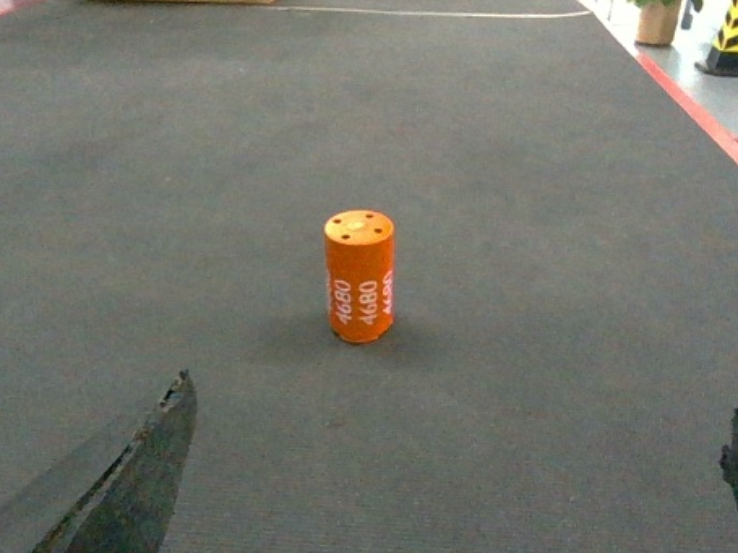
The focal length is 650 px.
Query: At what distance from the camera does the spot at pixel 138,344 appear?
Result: The depth is 44.9 cm.
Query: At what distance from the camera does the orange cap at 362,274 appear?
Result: The depth is 41.6 cm.
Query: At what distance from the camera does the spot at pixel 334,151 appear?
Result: The depth is 74.0 cm.
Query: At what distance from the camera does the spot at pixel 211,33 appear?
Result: The depth is 123.0 cm.
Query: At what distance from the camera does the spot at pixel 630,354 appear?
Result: The depth is 44.2 cm.
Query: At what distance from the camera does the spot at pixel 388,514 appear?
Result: The depth is 33.7 cm.
